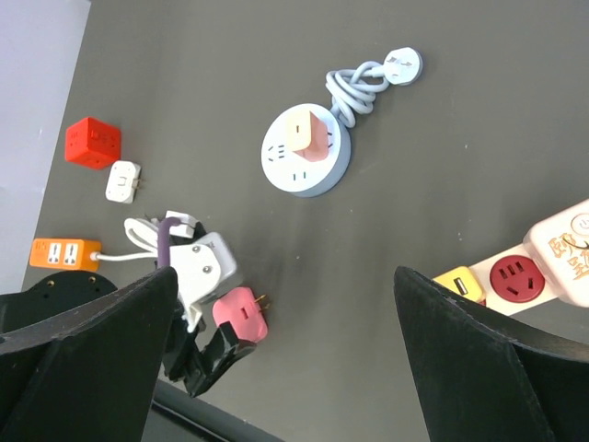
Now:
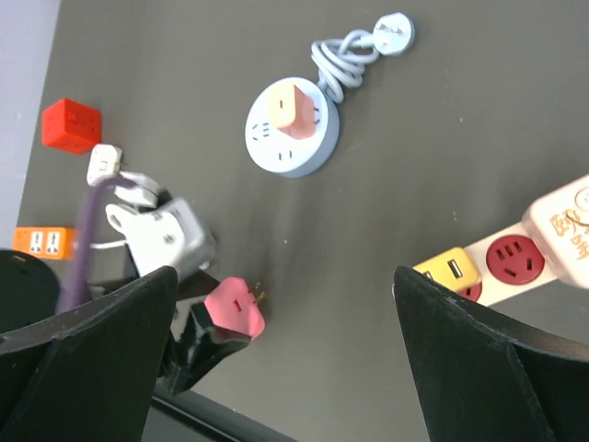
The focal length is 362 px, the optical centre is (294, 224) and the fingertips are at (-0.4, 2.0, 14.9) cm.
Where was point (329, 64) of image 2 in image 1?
[342, 92]
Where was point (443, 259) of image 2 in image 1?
[449, 277]
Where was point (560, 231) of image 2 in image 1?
[557, 253]
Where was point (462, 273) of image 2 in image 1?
[467, 291]
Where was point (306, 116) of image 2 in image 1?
[319, 140]
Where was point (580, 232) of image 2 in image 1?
[576, 254]
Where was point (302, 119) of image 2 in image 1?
[316, 142]
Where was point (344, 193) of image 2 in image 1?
[354, 213]
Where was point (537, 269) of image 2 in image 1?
[538, 288]
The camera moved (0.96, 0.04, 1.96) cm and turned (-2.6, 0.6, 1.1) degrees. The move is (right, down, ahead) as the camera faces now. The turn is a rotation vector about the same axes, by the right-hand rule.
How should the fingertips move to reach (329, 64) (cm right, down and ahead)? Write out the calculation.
Same point in image 1: (342, 92)
Lens distortion: small
Without the rotation = (342, 92) rotated by (2.6, -0.6, -1.1) degrees = (336, 72)
Parallax in y = 72 - 64 = 8 px, too small to triangulate
Depth by eye ≈ 33.4 cm
Right of the camera = (x - centre x) · depth / focal length = (329 - 294) · 33.4 / 362 = 3.2 cm
Down from the camera = (y - centre y) · depth / focal length = (64 - 224) · 33.4 / 362 = -14.8 cm
Offset = (right, down, depth) - fingertips = (3.2, -14.8, 33.4) - (-0.4, 2.0, 14.9) = (3.6, -16.8, 18.5) cm
Would closing now pinch that exact spot? no
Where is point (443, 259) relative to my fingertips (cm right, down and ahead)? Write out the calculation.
Same point in image 1: (449, 277)
Lens distortion: small
Without the rotation = (449, 277) rotated by (2.6, -0.6, -1.1) degrees = (445, 257)
Parallax in x = 445 - 443 = 2 px, too small to triangulate
Depth by eye ≈ 24.0 cm
Right of the camera = (x - centre x) · depth / focal length = (443 - 294) · 24.0 / 362 = 9.9 cm
Down from the camera = (y - centre y) · depth / focal length = (259 - 224) · 24.0 / 362 = 2.3 cm
Offset = (right, down, depth) - fingertips = (9.9, 2.3, 24.0) - (-0.4, 2.0, 14.9) = (10.3, 0.3, 9.1) cm
Would closing now pinch that exact spot? no
